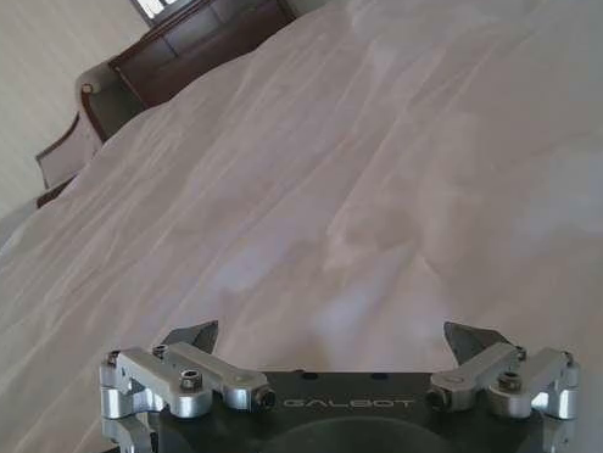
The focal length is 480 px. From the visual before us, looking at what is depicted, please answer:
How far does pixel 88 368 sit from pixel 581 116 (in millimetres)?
403

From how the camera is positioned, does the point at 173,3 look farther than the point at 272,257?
Yes

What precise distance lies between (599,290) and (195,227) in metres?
0.383

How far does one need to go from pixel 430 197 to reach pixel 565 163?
0.080 meters

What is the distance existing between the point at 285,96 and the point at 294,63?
21.1 cm

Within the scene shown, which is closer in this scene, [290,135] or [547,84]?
[547,84]

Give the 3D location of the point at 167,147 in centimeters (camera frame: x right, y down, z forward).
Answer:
(-24.6, -14.4, 87.8)

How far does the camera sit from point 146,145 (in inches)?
41.11

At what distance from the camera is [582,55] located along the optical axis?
1.067ft

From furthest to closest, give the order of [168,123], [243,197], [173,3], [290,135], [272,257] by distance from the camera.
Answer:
[173,3] → [168,123] → [290,135] → [243,197] → [272,257]

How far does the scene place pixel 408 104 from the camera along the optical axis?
43.9 centimetres

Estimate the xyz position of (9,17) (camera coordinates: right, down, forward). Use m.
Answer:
(-2.020, -1.446, 3.288)

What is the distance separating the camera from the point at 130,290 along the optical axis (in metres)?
0.460

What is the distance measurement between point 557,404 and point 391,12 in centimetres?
71.7

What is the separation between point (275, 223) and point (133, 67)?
2.959 m

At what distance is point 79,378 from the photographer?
38.7 centimetres

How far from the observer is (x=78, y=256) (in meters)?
0.648

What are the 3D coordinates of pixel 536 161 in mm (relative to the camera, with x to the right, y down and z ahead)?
(136, -38, 272)

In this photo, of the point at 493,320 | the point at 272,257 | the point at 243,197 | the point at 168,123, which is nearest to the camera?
the point at 493,320

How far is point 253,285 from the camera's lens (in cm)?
35.8

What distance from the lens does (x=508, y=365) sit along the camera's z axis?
5.31 inches

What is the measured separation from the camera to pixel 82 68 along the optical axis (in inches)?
136.42

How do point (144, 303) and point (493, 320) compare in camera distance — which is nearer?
point (493, 320)
